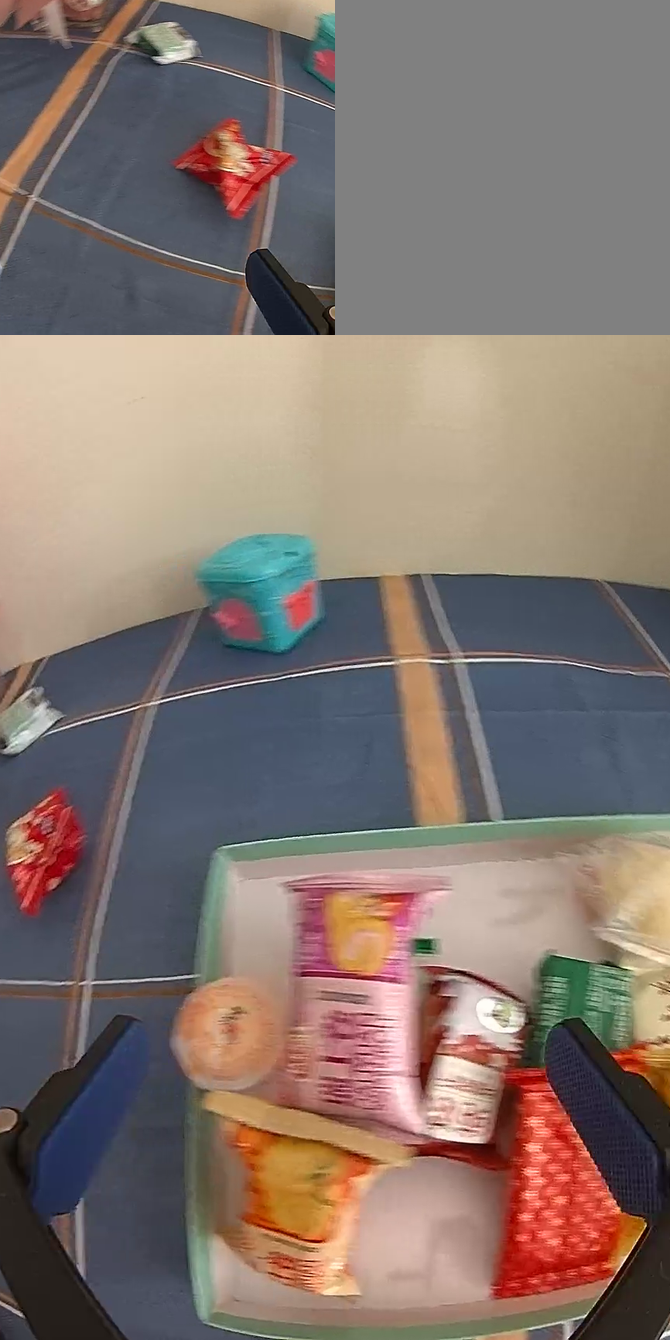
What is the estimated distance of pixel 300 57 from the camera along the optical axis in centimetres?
38.9

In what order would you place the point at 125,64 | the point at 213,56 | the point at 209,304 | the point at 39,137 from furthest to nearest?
the point at 213,56 > the point at 125,64 > the point at 39,137 > the point at 209,304

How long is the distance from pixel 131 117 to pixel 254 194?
141mm

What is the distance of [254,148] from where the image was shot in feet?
0.760

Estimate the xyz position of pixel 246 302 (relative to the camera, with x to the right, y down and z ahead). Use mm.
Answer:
(65, 104, 207)

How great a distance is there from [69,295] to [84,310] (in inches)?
0.64

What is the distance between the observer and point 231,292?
0.211 meters

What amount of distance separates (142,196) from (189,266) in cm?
7.0

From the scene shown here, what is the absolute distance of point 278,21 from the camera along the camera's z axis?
1.368 ft

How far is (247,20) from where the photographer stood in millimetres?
431

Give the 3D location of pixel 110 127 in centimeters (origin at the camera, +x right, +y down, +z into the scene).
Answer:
(-5.5, -3.8, 28.0)

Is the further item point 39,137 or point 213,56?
point 213,56

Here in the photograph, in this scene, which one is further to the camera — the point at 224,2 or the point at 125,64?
the point at 224,2

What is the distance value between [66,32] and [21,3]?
0.375 feet

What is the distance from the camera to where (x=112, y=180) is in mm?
250

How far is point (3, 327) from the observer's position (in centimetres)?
17.1

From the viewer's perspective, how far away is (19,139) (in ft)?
0.857

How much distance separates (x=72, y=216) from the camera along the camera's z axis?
8.96 inches

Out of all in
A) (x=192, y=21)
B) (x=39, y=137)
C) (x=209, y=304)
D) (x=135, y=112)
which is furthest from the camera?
(x=192, y=21)

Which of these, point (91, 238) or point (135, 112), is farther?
point (135, 112)

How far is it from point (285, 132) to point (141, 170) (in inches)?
6.38

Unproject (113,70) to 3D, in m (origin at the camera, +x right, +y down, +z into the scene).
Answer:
(-0.061, -0.112, 0.323)

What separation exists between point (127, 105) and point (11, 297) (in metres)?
0.213
